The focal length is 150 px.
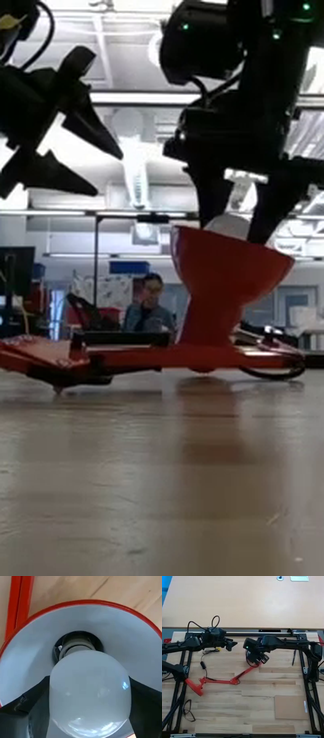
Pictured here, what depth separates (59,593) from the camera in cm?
19.2

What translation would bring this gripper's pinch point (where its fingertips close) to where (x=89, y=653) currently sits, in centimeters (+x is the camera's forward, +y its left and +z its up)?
(-1.9, 0.0, 2.1)

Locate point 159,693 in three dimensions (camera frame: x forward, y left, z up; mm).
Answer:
(77, -41, -19)

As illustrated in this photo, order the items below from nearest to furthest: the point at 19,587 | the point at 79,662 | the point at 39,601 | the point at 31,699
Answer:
the point at 31,699, the point at 79,662, the point at 19,587, the point at 39,601

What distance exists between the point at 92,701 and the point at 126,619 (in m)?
0.063

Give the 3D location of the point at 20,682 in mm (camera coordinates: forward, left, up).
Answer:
(132, 57, -23)

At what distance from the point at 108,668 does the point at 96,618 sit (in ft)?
0.140

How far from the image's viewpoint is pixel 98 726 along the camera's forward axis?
0.084 m

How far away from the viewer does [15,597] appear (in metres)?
0.160

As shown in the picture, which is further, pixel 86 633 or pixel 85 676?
pixel 86 633

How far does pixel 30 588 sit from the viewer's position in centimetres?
15.9

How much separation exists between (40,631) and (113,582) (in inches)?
6.19

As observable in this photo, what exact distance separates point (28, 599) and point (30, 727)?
14.5 cm

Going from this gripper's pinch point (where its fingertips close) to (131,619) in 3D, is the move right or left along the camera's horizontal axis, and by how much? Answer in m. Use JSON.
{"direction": "right", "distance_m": 0.030}

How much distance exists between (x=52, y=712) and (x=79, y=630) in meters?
0.070

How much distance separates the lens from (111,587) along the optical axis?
0.217m

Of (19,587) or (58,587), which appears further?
(58,587)

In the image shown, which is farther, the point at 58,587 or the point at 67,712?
the point at 58,587

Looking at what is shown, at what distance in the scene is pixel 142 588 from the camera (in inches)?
9.36

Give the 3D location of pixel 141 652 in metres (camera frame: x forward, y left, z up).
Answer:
(0.127, -0.052, 0.004)

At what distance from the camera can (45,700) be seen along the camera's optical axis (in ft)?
0.257

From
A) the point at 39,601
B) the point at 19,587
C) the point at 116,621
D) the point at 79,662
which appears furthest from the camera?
the point at 39,601

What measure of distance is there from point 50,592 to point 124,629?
12.0 cm

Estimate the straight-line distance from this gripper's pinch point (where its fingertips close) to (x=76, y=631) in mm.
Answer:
45

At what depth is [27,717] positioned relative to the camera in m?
0.057

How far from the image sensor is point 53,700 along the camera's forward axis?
85 millimetres

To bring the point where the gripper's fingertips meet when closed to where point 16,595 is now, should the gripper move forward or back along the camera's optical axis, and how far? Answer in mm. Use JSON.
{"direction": "forward", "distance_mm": 49}
